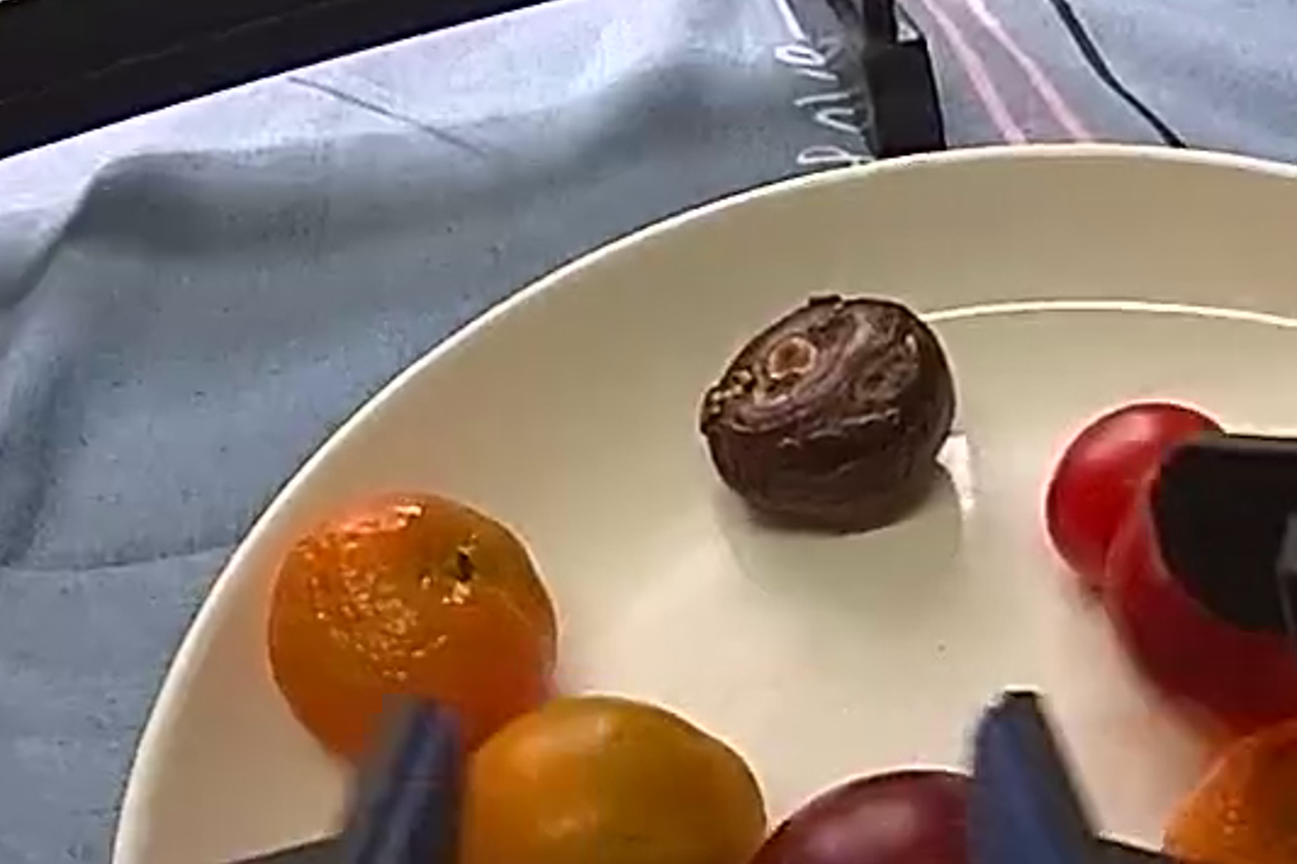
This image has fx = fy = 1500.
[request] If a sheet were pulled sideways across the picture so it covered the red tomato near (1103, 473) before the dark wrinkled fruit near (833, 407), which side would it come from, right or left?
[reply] right
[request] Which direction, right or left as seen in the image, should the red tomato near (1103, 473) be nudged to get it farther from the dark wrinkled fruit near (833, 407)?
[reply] right
